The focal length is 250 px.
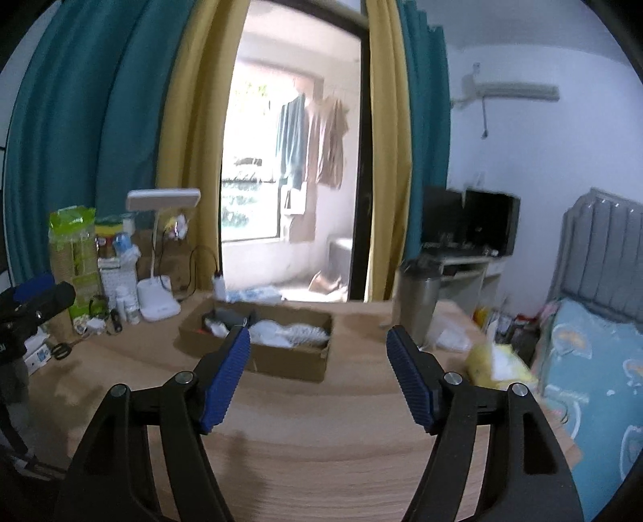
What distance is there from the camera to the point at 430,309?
0.411 metres

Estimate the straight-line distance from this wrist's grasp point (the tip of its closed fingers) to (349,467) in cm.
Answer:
21.4

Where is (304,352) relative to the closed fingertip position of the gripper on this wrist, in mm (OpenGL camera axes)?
(-21, -91, -205)

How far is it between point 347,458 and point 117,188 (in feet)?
2.927

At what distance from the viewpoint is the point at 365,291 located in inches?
59.98

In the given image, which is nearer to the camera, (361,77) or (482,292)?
(361,77)

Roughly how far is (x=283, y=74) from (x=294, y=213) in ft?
4.829

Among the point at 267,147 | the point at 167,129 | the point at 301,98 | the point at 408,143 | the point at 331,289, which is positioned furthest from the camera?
the point at 331,289

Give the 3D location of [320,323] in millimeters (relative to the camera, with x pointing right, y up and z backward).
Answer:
(4, -115, -457)

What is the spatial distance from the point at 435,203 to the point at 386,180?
27.01 inches

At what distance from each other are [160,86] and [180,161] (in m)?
0.310

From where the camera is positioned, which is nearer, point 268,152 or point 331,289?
point 268,152

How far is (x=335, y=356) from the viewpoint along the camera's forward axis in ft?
1.393

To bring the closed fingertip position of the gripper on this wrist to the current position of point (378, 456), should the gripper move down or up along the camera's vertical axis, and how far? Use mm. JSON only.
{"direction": "down", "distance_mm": 194}

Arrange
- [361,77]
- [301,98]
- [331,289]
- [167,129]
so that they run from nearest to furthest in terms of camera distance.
1. [167,129]
2. [361,77]
3. [301,98]
4. [331,289]

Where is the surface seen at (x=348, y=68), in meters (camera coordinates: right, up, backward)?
(0.236, 1.506, -1.471)

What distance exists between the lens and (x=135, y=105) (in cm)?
51.2

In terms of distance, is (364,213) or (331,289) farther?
(331,289)

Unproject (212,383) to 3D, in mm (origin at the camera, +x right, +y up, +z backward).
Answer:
(-37, -42, -73)

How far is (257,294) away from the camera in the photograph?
24.61 inches

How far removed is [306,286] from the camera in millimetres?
2649

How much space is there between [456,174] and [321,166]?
1.222 m

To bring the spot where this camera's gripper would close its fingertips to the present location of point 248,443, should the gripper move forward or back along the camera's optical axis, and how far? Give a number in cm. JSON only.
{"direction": "forward", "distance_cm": 10.6}

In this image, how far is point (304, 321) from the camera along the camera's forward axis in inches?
18.11

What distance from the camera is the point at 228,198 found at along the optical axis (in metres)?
2.292

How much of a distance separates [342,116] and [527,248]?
180.4 cm

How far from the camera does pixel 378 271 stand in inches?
43.99
